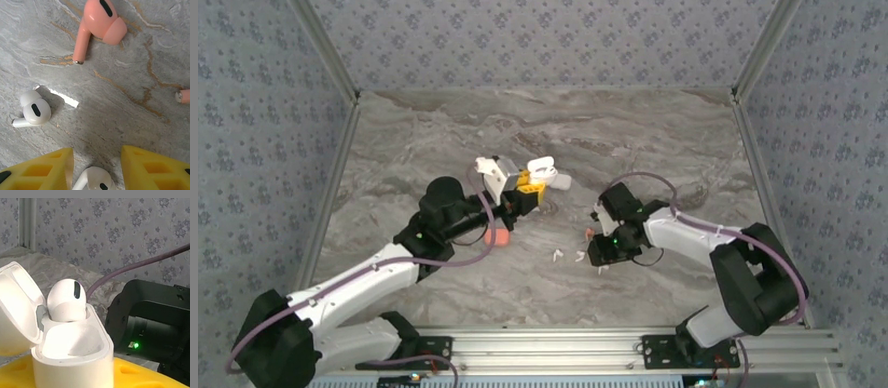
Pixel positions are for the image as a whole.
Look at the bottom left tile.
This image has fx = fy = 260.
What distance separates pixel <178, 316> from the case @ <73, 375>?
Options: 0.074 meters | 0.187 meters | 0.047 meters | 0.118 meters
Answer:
0.187 meters
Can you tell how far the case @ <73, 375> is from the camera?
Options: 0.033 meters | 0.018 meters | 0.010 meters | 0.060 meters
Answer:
0.060 meters
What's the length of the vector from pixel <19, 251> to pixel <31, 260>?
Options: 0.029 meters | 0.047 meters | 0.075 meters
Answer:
0.075 meters
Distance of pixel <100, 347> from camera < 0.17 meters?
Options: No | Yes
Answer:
Yes
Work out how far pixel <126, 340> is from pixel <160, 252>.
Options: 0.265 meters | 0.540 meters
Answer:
0.540 meters
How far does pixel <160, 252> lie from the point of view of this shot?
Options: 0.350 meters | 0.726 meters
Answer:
0.726 meters
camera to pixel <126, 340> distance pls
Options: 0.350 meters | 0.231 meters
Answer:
0.231 meters
